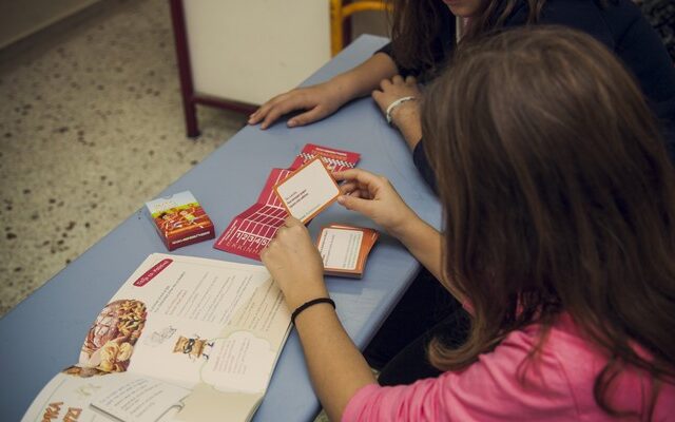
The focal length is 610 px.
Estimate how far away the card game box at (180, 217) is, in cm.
99.8
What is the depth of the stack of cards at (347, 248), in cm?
96.1
